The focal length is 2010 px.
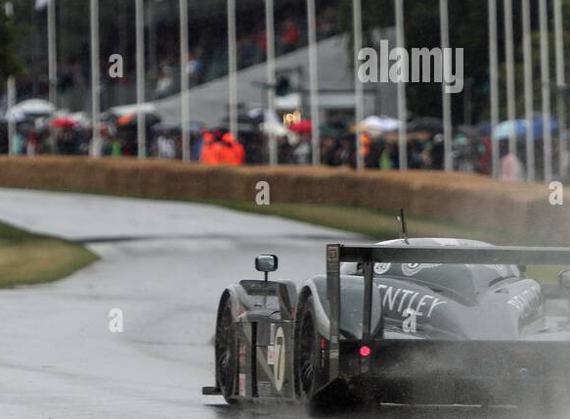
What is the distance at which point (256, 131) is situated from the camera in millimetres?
54396

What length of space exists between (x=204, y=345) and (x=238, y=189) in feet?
87.3

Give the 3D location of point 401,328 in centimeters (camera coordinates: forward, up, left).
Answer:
(1100, -65, -63)

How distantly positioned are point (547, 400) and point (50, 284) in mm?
15342

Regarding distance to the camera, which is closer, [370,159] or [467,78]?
[370,159]

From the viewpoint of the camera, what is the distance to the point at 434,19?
2309 inches

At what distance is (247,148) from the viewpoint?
53.2 metres

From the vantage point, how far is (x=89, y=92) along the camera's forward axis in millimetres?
76357

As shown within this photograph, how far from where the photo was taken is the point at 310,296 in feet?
37.6

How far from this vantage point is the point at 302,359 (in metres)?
11.6

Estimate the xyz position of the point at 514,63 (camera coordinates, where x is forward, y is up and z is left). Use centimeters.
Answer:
(5493, 400, -630)

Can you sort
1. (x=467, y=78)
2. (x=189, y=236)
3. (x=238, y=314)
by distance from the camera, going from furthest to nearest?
(x=467, y=78)
(x=189, y=236)
(x=238, y=314)

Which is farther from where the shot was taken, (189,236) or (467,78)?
(467,78)

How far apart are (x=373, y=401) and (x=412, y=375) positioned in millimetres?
353

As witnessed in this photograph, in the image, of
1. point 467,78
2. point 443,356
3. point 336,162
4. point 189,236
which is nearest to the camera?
point 443,356

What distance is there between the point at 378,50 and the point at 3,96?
2447cm

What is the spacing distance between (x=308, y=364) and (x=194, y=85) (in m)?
61.1

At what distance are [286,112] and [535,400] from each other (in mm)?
50133

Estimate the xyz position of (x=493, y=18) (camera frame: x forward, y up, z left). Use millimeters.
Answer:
(44459, 4242, -4620)

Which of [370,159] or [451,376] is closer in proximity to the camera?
[451,376]

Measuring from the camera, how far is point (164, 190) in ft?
152

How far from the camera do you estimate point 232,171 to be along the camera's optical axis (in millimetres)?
45110

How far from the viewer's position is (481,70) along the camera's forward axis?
194 feet
